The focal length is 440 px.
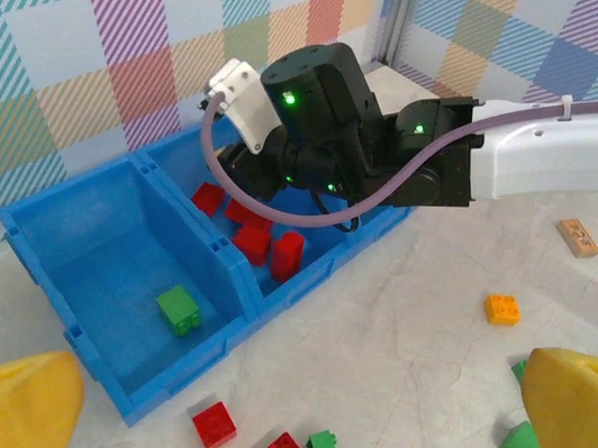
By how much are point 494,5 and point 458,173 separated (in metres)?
0.616

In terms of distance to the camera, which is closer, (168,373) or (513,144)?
(513,144)

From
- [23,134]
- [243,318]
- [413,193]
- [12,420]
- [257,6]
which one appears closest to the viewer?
[12,420]

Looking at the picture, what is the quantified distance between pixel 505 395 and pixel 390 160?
328mm

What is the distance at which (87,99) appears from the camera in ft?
1.745

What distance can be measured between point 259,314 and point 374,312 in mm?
156

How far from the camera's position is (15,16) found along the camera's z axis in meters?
0.424

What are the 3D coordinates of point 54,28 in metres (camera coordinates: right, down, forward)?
(-0.260, -0.208, 0.456)

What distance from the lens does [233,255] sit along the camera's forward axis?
0.435m

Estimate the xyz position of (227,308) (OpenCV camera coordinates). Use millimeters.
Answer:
(-77, 91, 480)

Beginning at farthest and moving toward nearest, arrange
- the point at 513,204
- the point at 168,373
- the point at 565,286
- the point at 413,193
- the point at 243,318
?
1. the point at 513,204
2. the point at 565,286
3. the point at 243,318
4. the point at 168,373
5. the point at 413,193

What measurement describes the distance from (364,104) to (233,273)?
20.2cm

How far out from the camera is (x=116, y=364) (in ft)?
1.525

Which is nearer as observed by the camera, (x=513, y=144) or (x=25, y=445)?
(x=25, y=445)

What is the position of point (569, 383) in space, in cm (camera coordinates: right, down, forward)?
(4.9, 2.9, 8.0)

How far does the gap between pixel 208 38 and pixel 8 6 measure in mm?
251

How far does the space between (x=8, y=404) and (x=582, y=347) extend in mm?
620

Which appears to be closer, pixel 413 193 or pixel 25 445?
pixel 25 445

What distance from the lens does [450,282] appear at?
0.578 metres

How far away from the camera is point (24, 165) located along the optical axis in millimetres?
526

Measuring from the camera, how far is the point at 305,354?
0.496 meters

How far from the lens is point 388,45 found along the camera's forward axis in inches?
36.39

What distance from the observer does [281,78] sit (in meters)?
0.313
